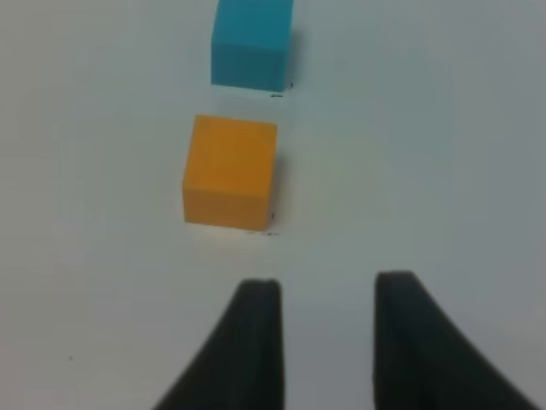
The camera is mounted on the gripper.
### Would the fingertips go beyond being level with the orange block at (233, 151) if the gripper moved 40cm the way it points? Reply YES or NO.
YES

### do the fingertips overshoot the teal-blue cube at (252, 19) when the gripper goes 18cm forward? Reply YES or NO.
NO

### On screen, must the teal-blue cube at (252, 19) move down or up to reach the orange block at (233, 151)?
down

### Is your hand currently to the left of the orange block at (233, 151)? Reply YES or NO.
NO

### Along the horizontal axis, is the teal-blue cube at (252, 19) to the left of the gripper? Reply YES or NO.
YES

